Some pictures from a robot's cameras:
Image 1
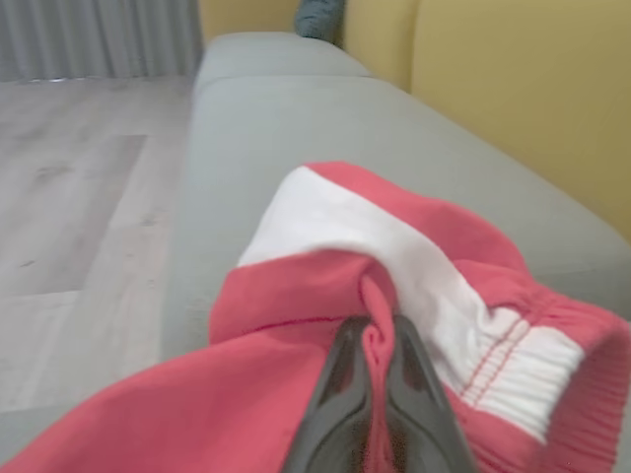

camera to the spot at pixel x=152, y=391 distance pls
About 106 mm
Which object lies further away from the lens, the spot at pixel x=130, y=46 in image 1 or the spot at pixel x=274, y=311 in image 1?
The spot at pixel x=130, y=46 in image 1
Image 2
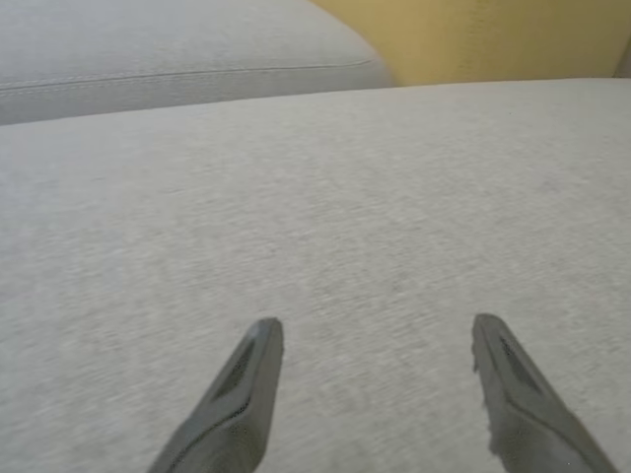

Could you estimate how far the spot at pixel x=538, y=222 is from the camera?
About 200 mm
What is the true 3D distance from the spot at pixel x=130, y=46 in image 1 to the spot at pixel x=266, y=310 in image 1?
About 3610 mm
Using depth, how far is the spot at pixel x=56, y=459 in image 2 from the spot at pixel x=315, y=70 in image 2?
About 471 mm
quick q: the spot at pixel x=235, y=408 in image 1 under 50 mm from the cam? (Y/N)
N
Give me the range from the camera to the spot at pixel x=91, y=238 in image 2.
About 177 mm
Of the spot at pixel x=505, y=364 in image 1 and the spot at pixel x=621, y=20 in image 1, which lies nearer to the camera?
The spot at pixel x=505, y=364 in image 1
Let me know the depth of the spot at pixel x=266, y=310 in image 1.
About 112 mm
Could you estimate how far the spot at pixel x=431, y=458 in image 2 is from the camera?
About 113 mm
